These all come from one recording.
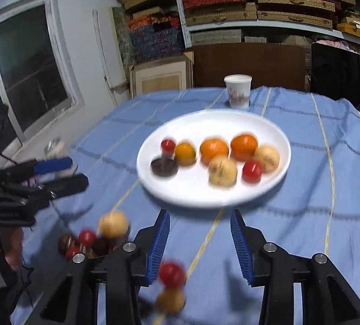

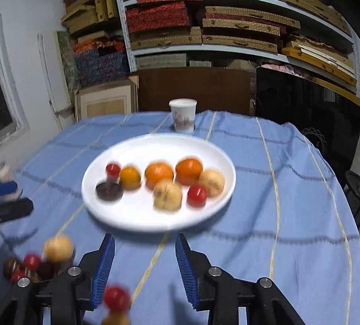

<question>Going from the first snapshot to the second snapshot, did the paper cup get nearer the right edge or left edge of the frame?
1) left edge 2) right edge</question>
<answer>1) left edge</answer>
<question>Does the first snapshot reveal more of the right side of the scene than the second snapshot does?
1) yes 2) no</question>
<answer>2) no</answer>
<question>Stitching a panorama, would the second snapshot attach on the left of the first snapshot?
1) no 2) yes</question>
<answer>1) no</answer>
